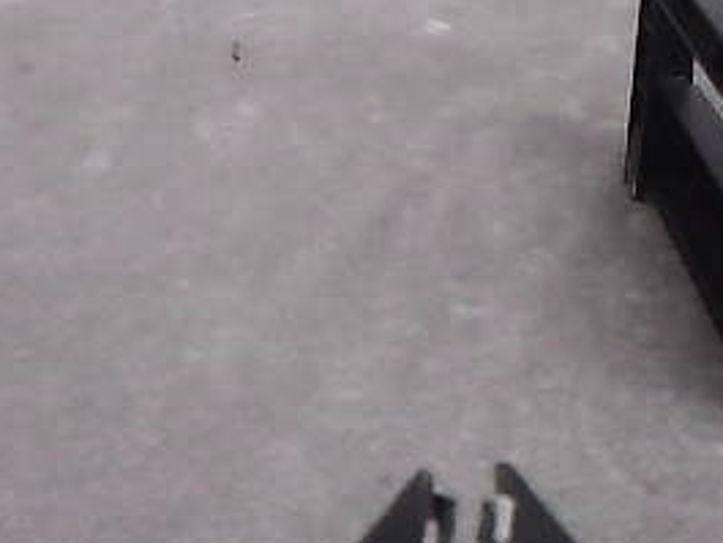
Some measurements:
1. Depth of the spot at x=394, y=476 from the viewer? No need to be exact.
The spot at x=394, y=476 lies at roughly 11 in from the camera.
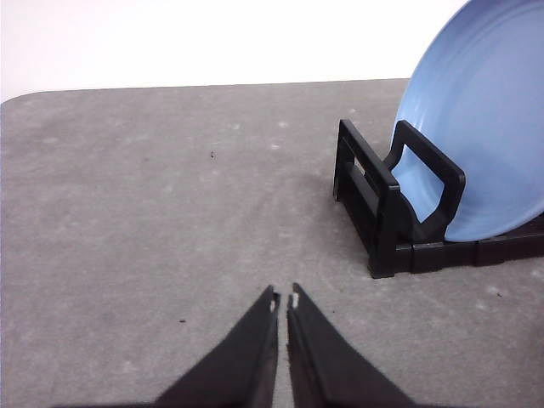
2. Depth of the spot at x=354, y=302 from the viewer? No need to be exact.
The spot at x=354, y=302 lies at roughly 11 in from the camera.
